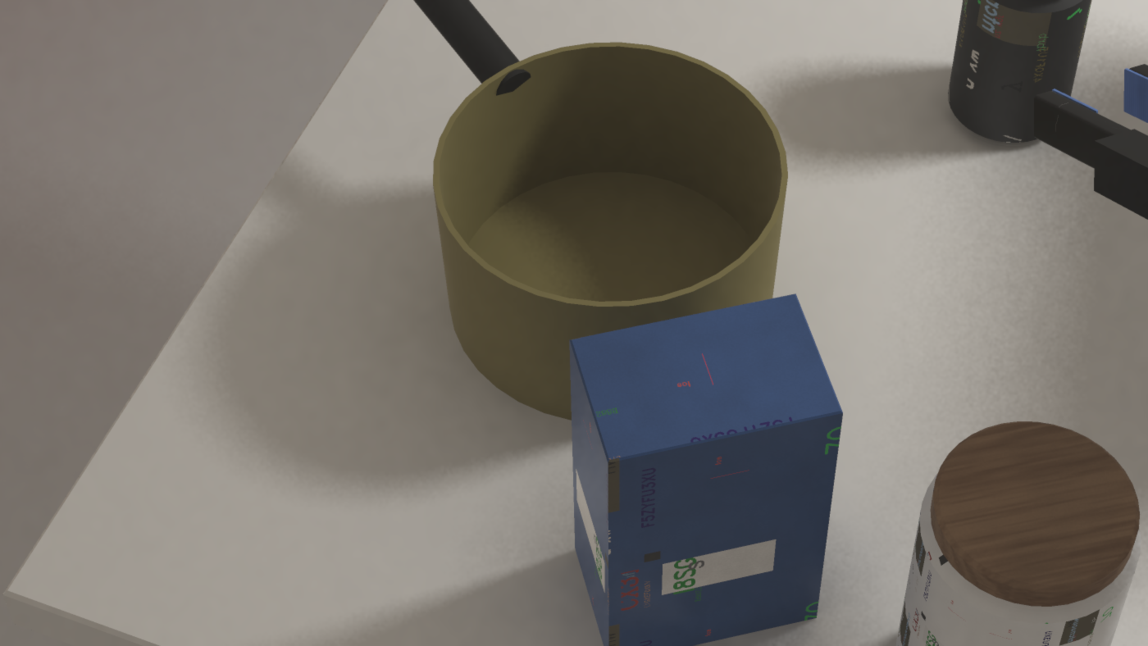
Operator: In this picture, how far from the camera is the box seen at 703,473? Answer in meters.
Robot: 0.946m
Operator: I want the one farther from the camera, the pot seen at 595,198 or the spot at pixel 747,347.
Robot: the pot seen at 595,198
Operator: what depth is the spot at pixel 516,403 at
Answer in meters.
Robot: 1.142m
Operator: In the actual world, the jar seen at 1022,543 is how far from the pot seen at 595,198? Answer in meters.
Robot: 0.381m
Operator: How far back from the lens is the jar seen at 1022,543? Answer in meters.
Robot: 0.910m
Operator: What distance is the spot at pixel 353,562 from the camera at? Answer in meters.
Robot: 1.086m
